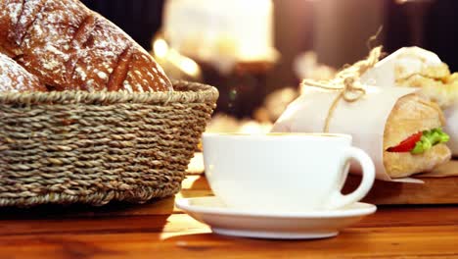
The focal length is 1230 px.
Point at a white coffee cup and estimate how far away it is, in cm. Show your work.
Location: (283, 171)
Edge pixels: (205, 165), (373, 175)
Size in pixels = √((373 - 205)² + (175 - 165)²) = 168 px
Real size ≈ 13.2 cm
Depth = focal length · real size / size in pixels = 1230 · 13.2 / 168 = 96.6 cm
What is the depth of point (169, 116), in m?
1.078
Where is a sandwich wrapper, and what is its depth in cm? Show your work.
Location: (346, 119)
Edge pixels: (288, 107), (421, 181)
Size in pixels = √((421 - 288)² + (181 - 107)²) = 152 px
Real size ≈ 14.8 cm
Depth = focal length · real size / size in pixels = 1230 · 14.8 / 152 = 119.8 cm
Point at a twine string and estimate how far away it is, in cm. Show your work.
Location: (346, 82)
Edge pixels: (323, 129), (381, 50)
Size in pixels = √((381 - 323)² + (129 - 50)²) = 98 px
Real size ≈ 9.6 cm
Depth = focal length · real size / size in pixels = 1230 · 9.6 / 98 = 120.5 cm
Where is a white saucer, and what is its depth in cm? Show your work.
Location: (272, 221)
Edge pixels: (176, 205), (374, 211)
Size in pixels = √((374 - 176)² + (211 - 205)²) = 198 px
Real size ≈ 15.3 cm
Depth = focal length · real size / size in pixels = 1230 · 15.3 / 198 = 95.0 cm
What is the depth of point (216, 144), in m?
0.969
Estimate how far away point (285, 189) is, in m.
0.956
